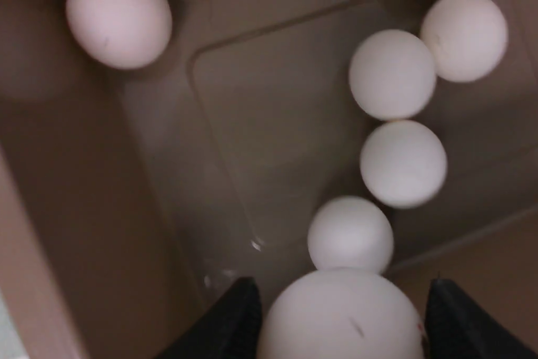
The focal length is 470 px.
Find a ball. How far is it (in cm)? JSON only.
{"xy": [391, 74], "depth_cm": 20.3}
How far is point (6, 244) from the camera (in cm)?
13.6
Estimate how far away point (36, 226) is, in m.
0.139
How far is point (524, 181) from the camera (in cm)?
25.2
